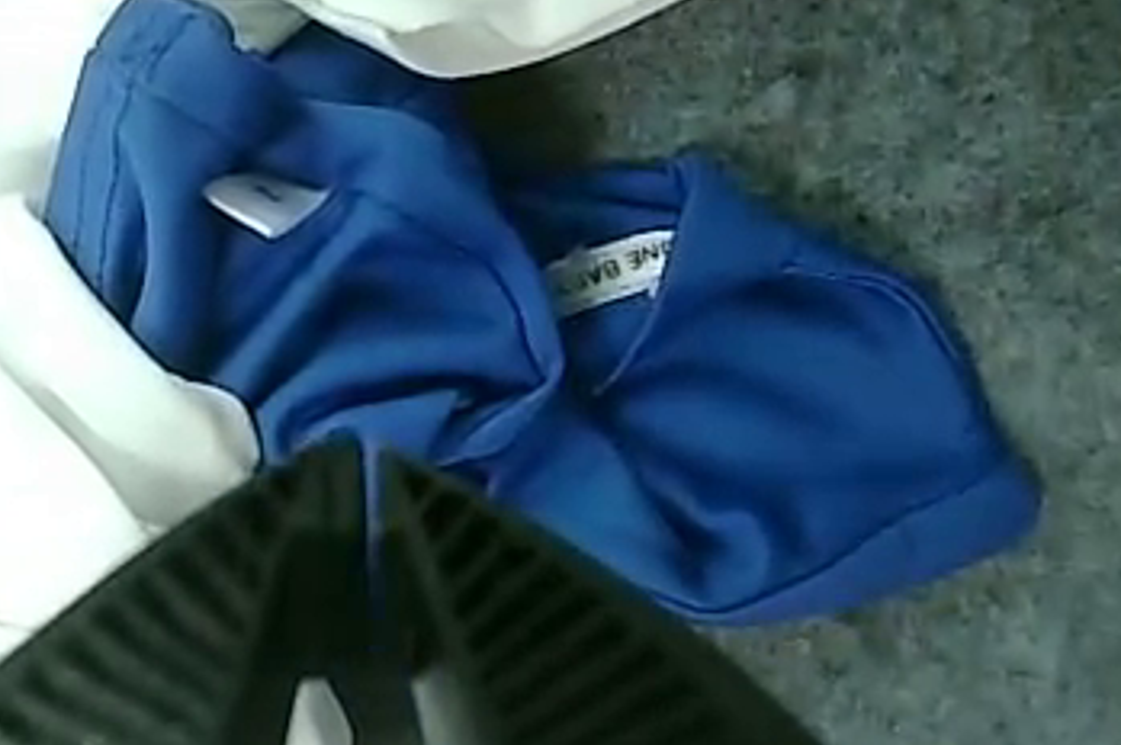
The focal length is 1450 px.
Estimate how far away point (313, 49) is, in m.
0.24
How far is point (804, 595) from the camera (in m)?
0.23
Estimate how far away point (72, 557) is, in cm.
21.5
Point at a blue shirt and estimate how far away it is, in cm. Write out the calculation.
Location: (483, 348)
Edge pixels: (61, 153), (1037, 515)
Span in the image = sqrt((1037 - 61)**2 + (515 - 153)**2) = 1041 px
Actual span ~ 17.0 cm
Depth = focal length * actual span / span in the image = 1450 * 17.0 / 1041 = 23.7 cm
